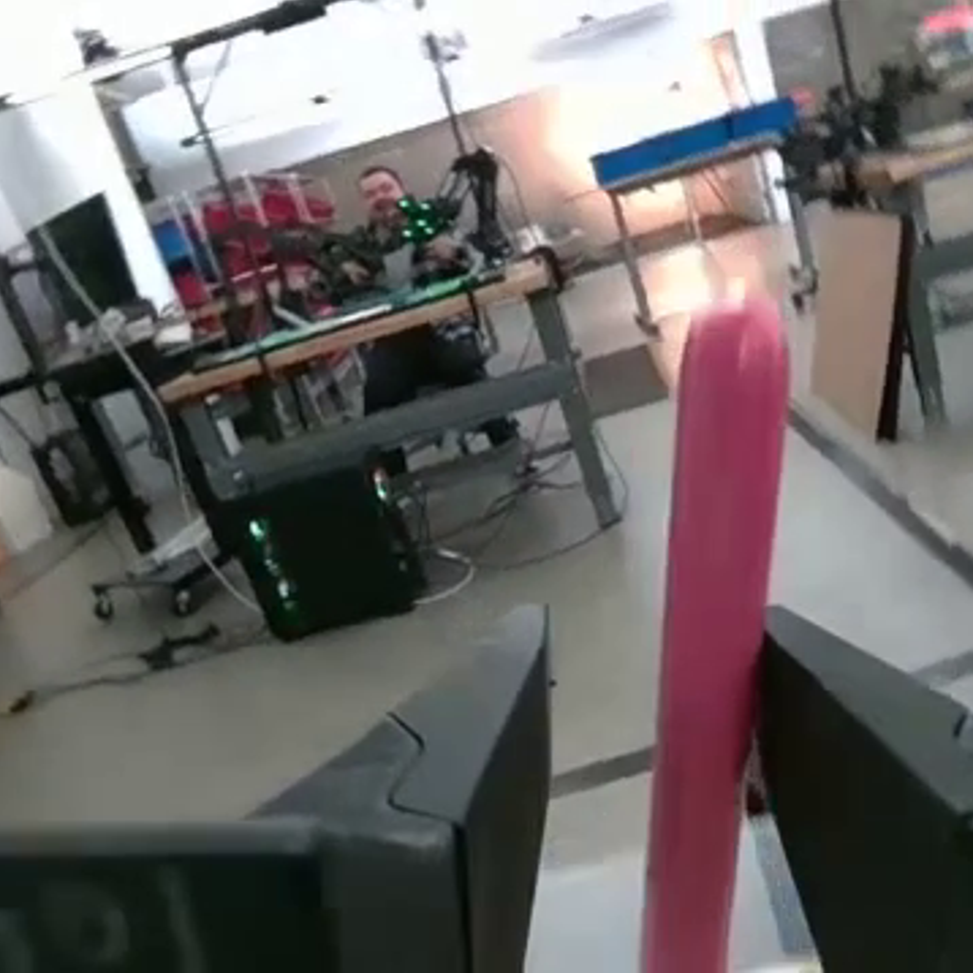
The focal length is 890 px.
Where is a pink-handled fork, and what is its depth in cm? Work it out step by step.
Position in the image: (721, 577)
Endpoints: (660, 631), (761, 638)
Span in pixels = sqrt((761 - 660)^2 + (638 - 631)^2) = 101 px
Actual span ≈ 1.0 cm
Distance from the camera = focal length * actual span / span in pixels = 890 * 1.0 / 101 = 8.8 cm
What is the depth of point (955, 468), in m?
2.58
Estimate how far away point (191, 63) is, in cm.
384.5
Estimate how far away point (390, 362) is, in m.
2.93
